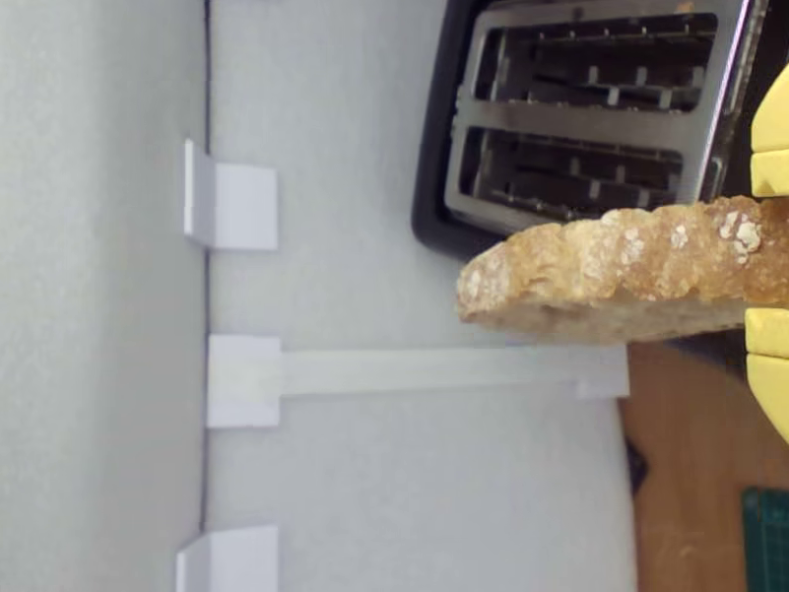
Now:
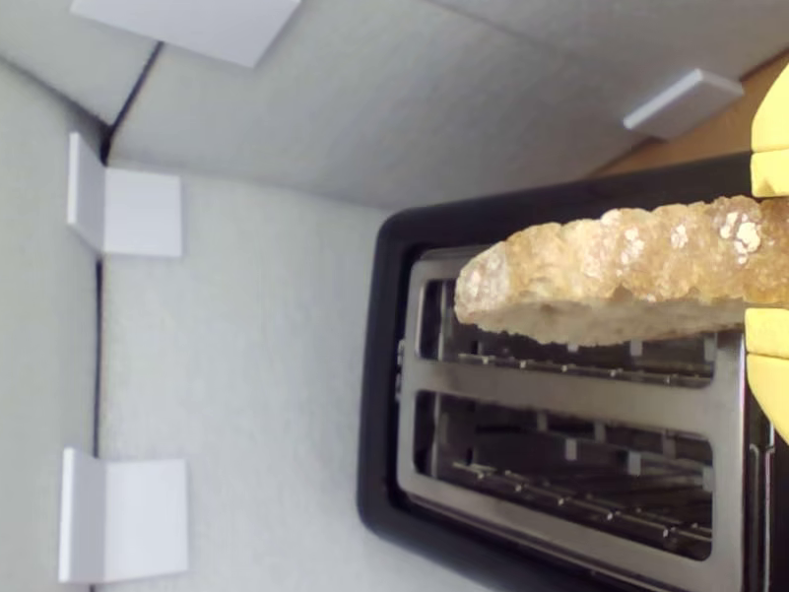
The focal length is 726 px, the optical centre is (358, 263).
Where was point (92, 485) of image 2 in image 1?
[205, 175]
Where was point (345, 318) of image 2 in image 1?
[418, 67]
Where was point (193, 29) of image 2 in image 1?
out of view
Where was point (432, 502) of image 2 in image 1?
[471, 217]
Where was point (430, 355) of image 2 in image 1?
[484, 96]
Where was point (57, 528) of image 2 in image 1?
[180, 204]
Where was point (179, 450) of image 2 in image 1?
[272, 162]
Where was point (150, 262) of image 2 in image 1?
[250, 0]
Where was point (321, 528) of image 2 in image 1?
[382, 237]
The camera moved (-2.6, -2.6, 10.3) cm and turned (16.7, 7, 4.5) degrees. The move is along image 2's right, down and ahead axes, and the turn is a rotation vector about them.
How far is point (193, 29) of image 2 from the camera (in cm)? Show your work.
Match in image 1: out of view, so can't triangulate
Depth by eye ~ 48.8 cm
